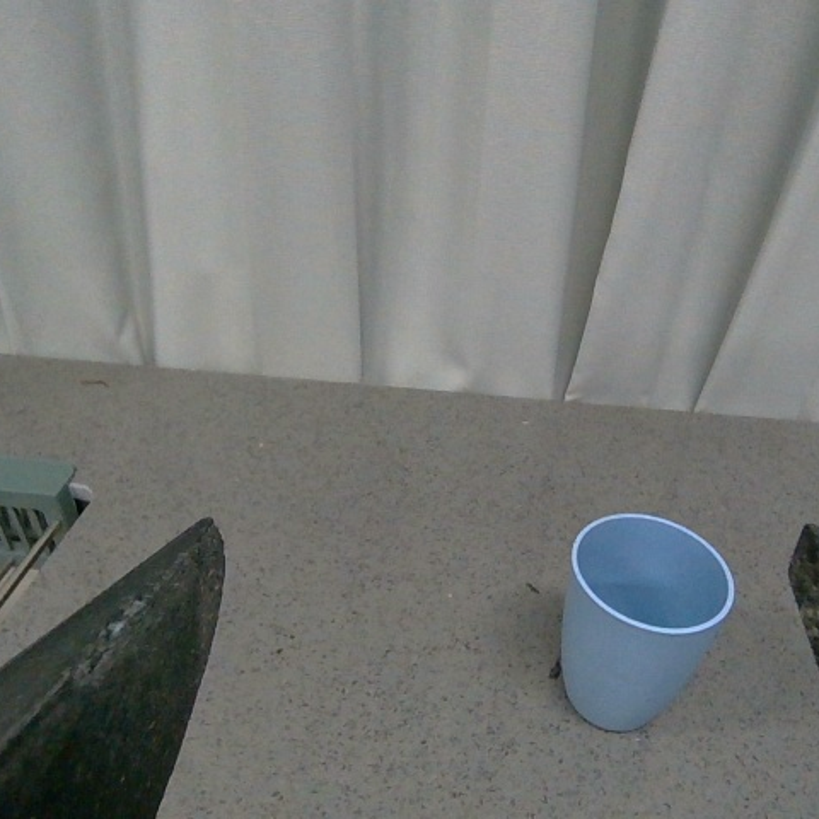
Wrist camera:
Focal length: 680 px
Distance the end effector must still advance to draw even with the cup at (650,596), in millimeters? The cup at (650,596): 207 mm.
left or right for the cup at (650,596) Right, I think.
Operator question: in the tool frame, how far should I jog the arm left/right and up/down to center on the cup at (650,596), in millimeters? Move the gripper 112 mm right and 211 mm down.
